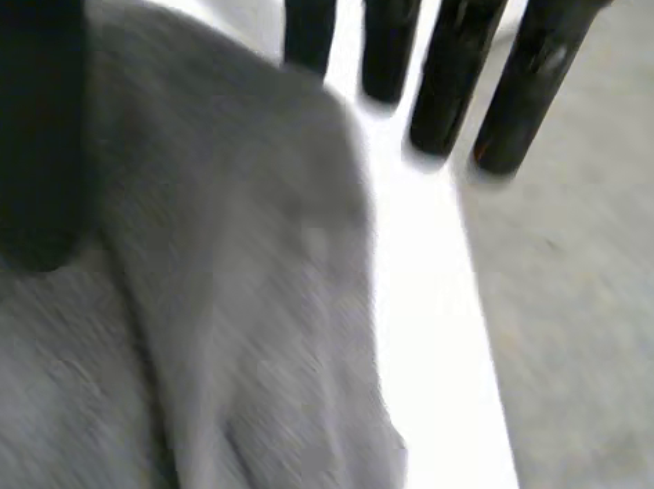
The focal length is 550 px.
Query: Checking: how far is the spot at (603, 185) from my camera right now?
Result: Depth: 67.5 cm.
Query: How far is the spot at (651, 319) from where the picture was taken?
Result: 59.3 cm, roughly.
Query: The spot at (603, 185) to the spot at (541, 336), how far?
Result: Looks like 20.0 cm.
